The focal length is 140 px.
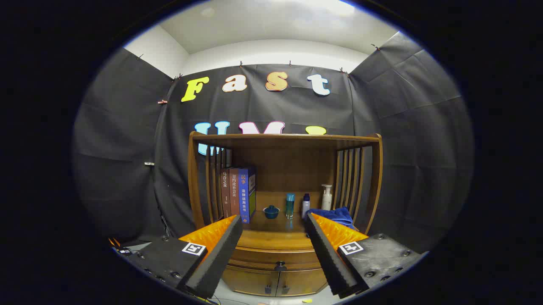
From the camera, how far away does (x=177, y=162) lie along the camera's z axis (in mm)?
1005

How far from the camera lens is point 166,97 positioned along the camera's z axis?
1.000 metres

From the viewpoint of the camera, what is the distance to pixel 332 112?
1.043 meters

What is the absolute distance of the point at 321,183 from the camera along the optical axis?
67.3 cm

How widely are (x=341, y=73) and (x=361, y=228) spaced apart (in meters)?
1.552

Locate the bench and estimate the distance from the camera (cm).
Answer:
[275, 239], 40.1 cm

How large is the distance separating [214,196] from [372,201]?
1.805ft

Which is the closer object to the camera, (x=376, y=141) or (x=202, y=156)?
(x=376, y=141)

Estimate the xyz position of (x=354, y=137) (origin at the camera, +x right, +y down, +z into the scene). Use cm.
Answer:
(22.1, -6.6, 33.4)

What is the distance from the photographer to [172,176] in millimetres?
993

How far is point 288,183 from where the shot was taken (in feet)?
2.256

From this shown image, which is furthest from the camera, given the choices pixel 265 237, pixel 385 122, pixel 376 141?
pixel 385 122

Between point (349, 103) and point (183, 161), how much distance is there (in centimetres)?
158.7

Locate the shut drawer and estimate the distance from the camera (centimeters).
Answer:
(275, 256), 31.9 centimeters

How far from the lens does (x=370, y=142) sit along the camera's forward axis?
1.112ft

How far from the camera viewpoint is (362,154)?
430mm

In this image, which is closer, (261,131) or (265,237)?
(265,237)

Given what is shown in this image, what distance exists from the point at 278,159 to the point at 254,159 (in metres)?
0.126

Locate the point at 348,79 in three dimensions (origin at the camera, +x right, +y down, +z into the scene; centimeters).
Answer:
(76.1, -93.8, 106.0)
